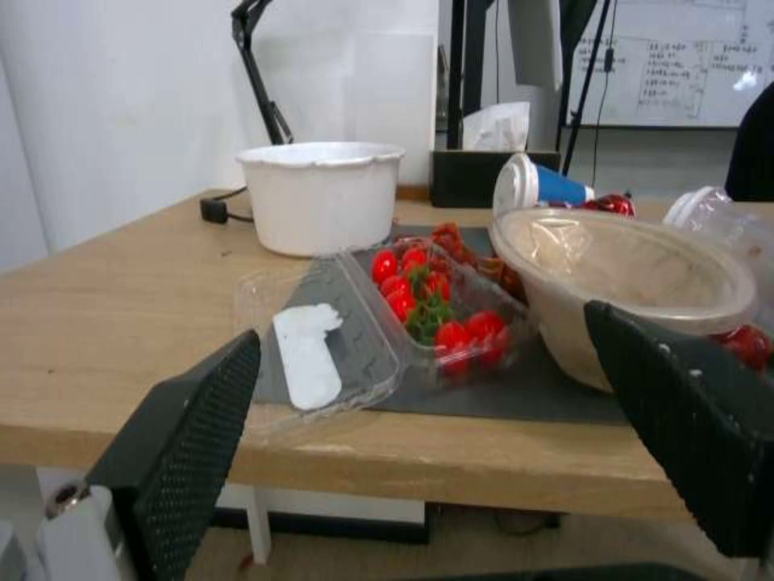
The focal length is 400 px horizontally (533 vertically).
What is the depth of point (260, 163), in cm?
45.4
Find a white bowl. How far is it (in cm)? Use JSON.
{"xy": [320, 194], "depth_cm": 45.9}
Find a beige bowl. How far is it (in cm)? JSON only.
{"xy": [621, 279], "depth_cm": 32.3}
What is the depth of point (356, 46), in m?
0.727
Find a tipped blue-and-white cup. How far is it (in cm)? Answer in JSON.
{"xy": [536, 185], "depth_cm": 51.4}
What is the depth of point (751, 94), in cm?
242.0
